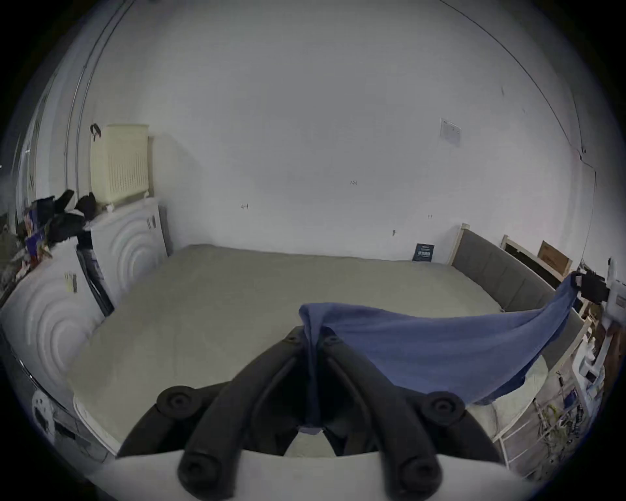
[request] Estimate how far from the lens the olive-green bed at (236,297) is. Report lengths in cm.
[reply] 70.4 cm
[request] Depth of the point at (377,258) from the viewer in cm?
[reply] 124.4 cm
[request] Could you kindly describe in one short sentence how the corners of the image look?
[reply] The corners are dark, as in a fisheye view.
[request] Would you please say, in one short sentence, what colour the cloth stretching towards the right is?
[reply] The cloth is blue.
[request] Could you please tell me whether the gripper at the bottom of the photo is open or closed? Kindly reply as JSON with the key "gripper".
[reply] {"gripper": "closed"}
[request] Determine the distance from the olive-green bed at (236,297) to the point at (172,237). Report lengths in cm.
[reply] 87.8 cm
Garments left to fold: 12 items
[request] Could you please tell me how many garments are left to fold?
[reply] 12 items
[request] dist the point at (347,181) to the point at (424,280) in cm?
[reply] 75.0 cm
